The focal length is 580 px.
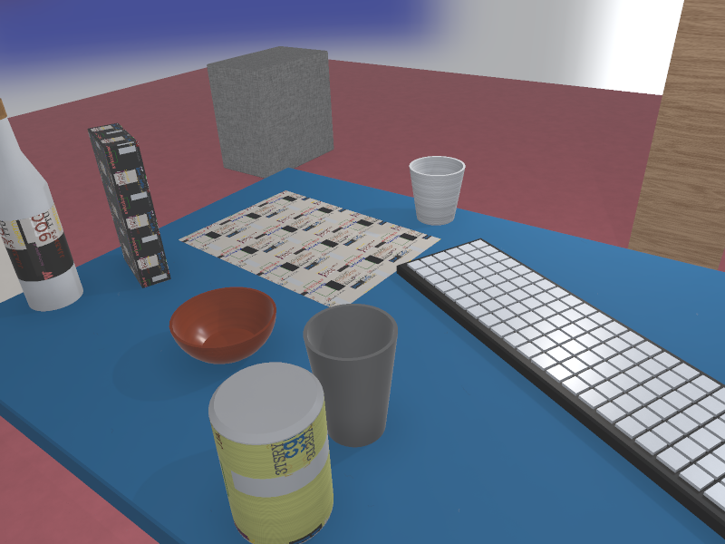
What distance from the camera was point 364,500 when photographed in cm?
43.1

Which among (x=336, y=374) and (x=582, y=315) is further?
(x=582, y=315)

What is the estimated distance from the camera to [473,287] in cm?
64.3

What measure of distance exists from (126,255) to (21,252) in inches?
5.00

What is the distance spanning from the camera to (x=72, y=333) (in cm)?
62.6

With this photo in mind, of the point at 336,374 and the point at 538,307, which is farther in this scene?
the point at 538,307

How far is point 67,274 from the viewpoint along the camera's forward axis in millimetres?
663

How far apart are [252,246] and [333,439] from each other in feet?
1.21

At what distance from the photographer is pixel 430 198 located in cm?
79.0

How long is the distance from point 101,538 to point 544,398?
1227 mm

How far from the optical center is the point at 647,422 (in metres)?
0.46

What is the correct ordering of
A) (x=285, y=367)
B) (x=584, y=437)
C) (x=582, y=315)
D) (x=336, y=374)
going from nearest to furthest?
1. (x=285, y=367)
2. (x=336, y=374)
3. (x=584, y=437)
4. (x=582, y=315)

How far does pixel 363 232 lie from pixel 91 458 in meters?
0.45

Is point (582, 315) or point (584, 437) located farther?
point (582, 315)

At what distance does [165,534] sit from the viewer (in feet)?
1.37

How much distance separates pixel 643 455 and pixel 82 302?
1.972ft

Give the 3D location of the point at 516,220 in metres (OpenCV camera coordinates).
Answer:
(0.705, -0.235, 2.657)

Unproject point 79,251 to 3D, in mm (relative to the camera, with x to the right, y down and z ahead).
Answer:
(-1248, -90, 2551)

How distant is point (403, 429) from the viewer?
49.0 cm

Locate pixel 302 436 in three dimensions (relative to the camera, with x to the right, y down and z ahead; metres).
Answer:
(-0.037, 0.100, 0.353)

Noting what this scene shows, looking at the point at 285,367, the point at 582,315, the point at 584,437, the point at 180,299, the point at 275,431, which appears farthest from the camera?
the point at 180,299

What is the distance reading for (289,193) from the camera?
0.93 m

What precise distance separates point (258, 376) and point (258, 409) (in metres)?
0.03
